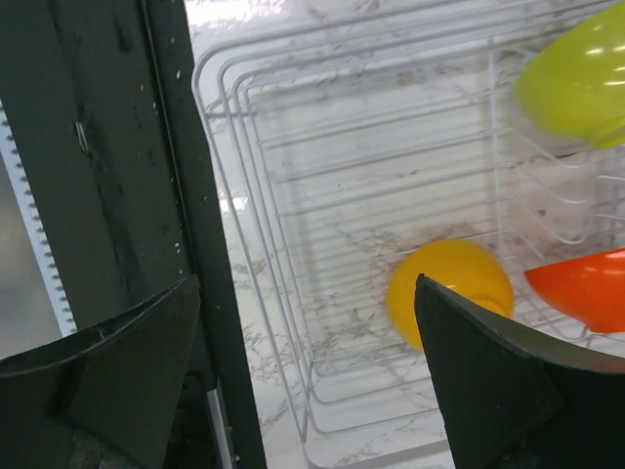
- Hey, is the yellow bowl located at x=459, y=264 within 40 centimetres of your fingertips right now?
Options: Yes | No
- Yes
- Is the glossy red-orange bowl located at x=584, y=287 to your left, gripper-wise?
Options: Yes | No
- No
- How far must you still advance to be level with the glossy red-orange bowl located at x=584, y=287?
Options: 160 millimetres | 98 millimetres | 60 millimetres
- 60 millimetres
